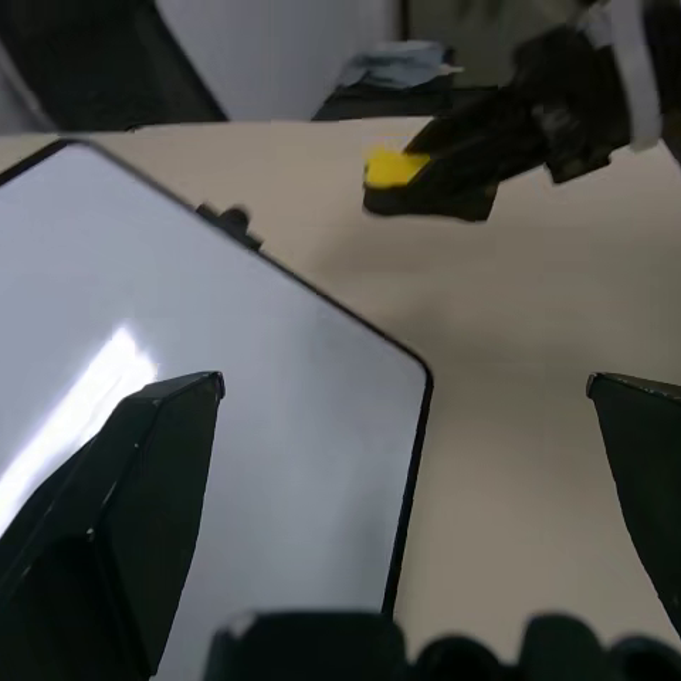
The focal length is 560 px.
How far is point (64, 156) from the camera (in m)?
0.229
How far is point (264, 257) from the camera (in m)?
0.257
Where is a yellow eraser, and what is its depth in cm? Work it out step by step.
Position in the image: (392, 169)
Edge pixels: (366, 167), (415, 173)
Span in pixels = √((415 - 366)² + (173 - 167)²) = 49 px
Physical span ≈ 2.4 cm
Depth = focal length · physical span / span in pixels = 560 · 2.4 / 49 = 27.4 cm
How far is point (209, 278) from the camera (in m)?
0.237
